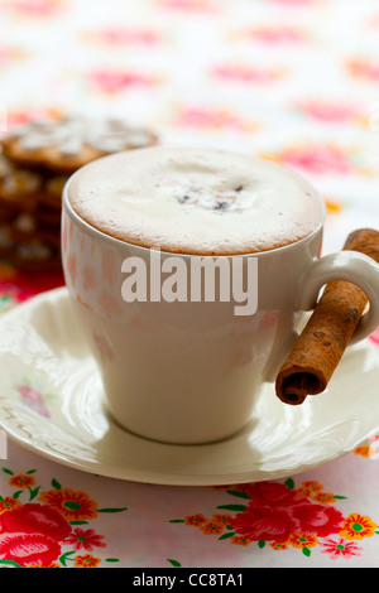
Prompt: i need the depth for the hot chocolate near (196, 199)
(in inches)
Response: 14.5 inches

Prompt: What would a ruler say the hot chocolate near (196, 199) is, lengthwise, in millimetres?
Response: 77 millimetres

